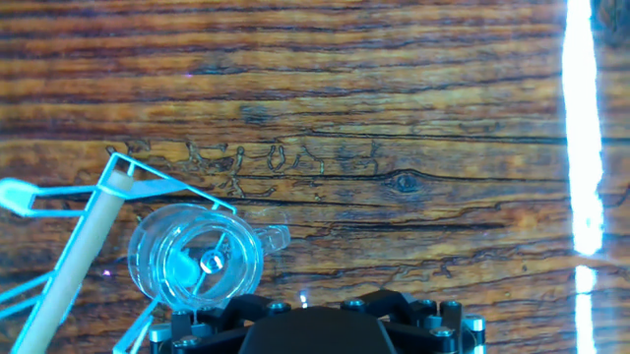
(1) What's the straight distance from the surface at (598,250) over to the surface at (480,207)? No need to be exact.
Solution: 143 millimetres
(2) From where this photo was taken, how far away is the surface at (480,207)? No need to be exact.
Solution: 482 millimetres
(3) The surface at (29,233) — depth? No need to be exact.
Solution: 445 millimetres
(4) Please give distance of the surface at (29,233) from the surface at (607,81). No need to be exact.
Solution: 630 millimetres
(5) what is distance of the surface at (607,81) to the camera
No need to be exact.
Solution: 489 millimetres
(6) Estimate the distance that separates the surface at (354,188) and the surface at (81,65). No need to be exact.
Solution: 303 millimetres
(7) Can you tell how far the surface at (354,188) is from the camera? No need to be exact.
Solution: 470 millimetres
(8) Please tell me the depth of the surface at (81,65) as seen from the camera. No need to be exact.
Solution: 447 millimetres
